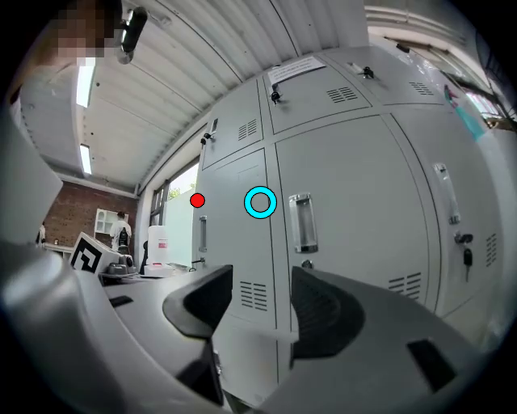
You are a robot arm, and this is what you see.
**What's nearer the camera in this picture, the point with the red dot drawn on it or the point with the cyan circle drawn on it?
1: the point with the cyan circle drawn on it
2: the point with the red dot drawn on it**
1: the point with the cyan circle drawn on it

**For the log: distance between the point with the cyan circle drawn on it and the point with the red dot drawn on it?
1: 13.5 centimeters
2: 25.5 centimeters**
2: 25.5 centimeters

